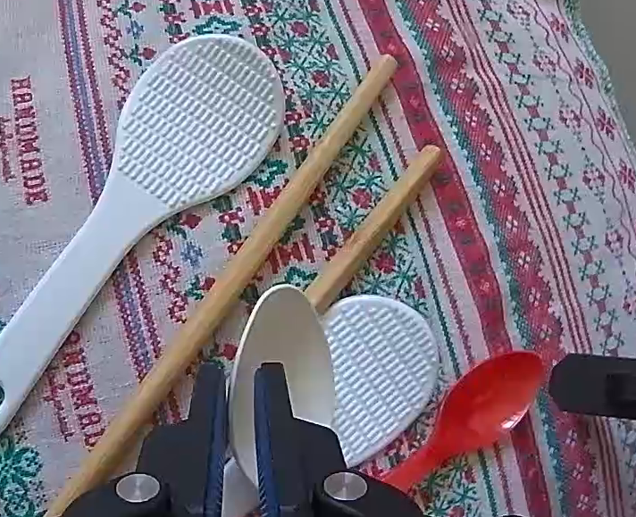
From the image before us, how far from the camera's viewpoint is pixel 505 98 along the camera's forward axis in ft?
0.736

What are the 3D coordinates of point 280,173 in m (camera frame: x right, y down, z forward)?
(-0.011, -0.026, 0.170)

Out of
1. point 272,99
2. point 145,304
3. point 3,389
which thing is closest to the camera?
point 3,389

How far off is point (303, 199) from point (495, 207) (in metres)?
0.083

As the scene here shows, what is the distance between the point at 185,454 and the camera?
9.0cm

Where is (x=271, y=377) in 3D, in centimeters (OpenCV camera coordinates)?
(-0.9, 2.5, 11.5)

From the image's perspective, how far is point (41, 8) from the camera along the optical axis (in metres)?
0.148

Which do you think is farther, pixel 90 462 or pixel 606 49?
pixel 606 49

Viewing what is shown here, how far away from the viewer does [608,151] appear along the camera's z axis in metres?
0.249

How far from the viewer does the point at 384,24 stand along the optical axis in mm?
206

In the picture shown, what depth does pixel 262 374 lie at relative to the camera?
11.5cm

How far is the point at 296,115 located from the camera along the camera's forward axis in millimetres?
176

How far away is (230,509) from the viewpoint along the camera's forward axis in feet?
0.442

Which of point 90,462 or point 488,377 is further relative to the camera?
point 488,377

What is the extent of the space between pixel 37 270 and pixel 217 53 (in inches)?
3.35

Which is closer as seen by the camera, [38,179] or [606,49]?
[38,179]

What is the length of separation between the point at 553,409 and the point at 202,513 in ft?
0.537

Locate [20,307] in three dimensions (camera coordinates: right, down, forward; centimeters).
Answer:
(-7.5, 1.3, 12.6)

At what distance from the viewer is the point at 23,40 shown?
14.4cm

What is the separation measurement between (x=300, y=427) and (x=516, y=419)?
0.109m

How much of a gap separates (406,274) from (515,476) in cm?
8.6

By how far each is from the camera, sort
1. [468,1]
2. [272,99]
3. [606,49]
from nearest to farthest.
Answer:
1. [272,99]
2. [468,1]
3. [606,49]

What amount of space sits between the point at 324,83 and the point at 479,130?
6.9 centimetres
